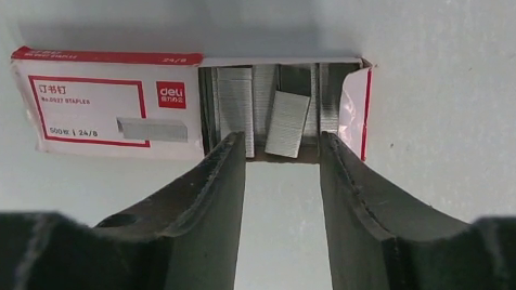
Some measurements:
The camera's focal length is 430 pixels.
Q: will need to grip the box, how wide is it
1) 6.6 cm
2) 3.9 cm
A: 2
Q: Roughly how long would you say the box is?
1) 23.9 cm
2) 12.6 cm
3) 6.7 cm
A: 2
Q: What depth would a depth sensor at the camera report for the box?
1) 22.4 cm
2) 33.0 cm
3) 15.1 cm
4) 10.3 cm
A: 3
